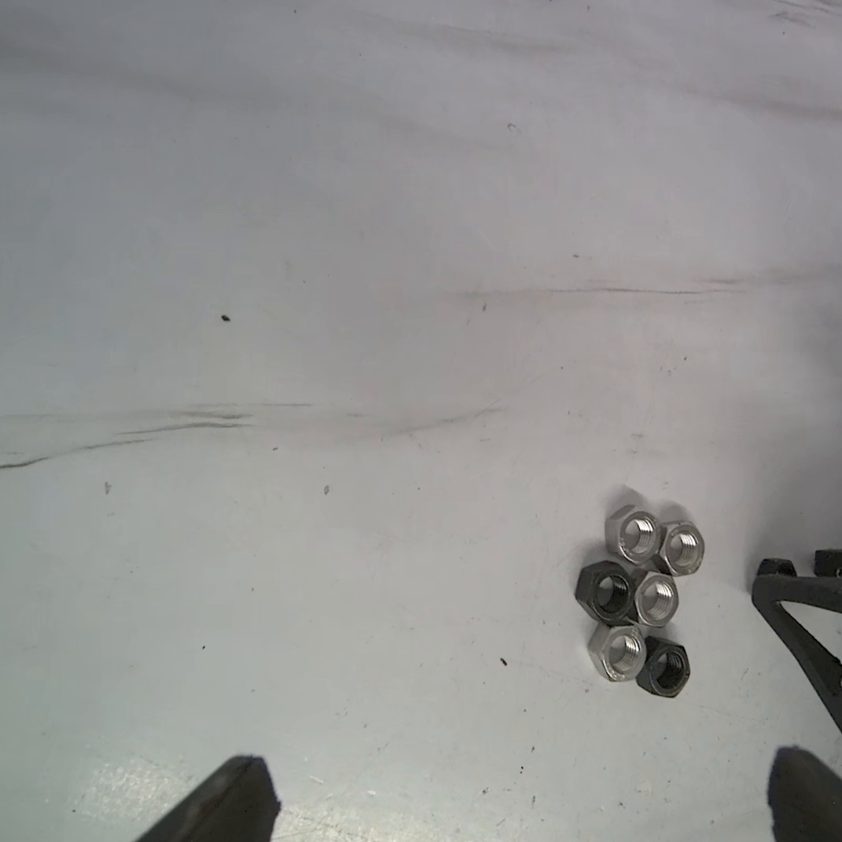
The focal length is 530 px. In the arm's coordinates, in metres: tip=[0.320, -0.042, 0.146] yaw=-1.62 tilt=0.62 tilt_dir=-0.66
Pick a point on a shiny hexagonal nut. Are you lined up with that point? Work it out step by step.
Shiny hexagonal nut: pixel (633, 532)
Going straight down, the gripper lands at: (379, 615)
Offset right in the picture ≈ 0.120 m
Offset up in the picture ≈ 0.028 m
Picture right, in the arm's axes = (cos(yaw), sin(yaw)) = (cos(-1.62), sin(-1.62)) = (-0.049, -0.999)
Picture up, in the arm's axes = (-sin(yaw), cos(yaw)) = (0.999, -0.049)
Move = offset right × picture right + offset up × picture up = 0.120 × (-0.049, -0.999) + 0.028 × (0.999, -0.049) = (0.022, -0.121) m
Goal = tip + move = (0.320, -0.042) + (0.022, -0.121) = (0.342, -0.163) m
Distance to move = √(0.022² + (-0.121)²) = 0.123 m
Lined up (within 0.02 m)? 0.123 ≥ 0.02, so no
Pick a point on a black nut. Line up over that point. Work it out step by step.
Black nut: pixel (607, 587)
Going straight down, the gripper lands at: (379, 615)
Offset right in the picture ≈ 0.105 m
Offset up in the picture ≈ 0.004 m
Picture right, in the arm's axes = (cos(yaw), sin(yaw)) = (cos(-1.62), sin(-1.62)) = (-0.049, -0.999)
Picture up, in the arm's axes = (-sin(yaw), cos(yaw)) = (0.999, -0.049)
Move = offset right × picture right + offset up × picture up = 0.105 × (-0.049, -0.999) + 0.004 × (0.999, -0.049) = (-0.001, -0.105) m
Goal = tip + move = (0.320, -0.042) + (-0.001, -0.105) = (0.319, -0.147) m
Distance to move = √((-0.001)² + (-0.105)²) = 0.105 m
Lined up to begin with (within 0.02 m)? 0.105 ≥ 0.02, so no
